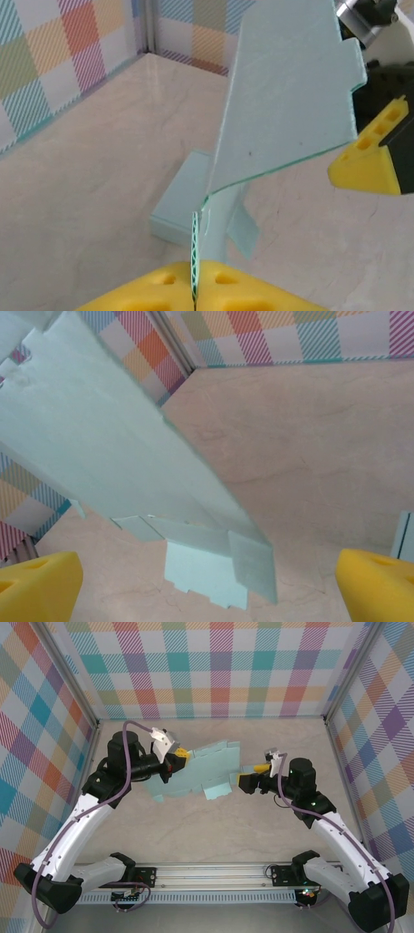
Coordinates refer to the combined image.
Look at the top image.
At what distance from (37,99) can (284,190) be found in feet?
1.617

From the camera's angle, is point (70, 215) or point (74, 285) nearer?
point (74, 285)

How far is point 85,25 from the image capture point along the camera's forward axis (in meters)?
0.720

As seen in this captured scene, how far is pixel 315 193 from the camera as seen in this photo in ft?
1.918

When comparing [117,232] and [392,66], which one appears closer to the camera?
[392,66]

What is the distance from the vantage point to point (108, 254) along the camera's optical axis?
1.606 ft

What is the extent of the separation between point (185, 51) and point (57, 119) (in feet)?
1.254

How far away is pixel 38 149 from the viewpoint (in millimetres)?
631

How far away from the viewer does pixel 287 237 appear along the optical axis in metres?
0.523

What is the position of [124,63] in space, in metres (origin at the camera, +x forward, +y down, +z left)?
(0.876, -0.231, 0.206)

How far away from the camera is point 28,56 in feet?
2.040

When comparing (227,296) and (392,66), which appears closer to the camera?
(227,296)

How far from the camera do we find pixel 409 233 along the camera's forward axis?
21.12 inches

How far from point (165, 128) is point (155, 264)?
286mm

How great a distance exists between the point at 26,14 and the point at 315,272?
0.614 metres

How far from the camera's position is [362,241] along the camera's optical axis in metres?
0.522

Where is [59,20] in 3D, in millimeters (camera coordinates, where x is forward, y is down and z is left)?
(655, -257, 280)
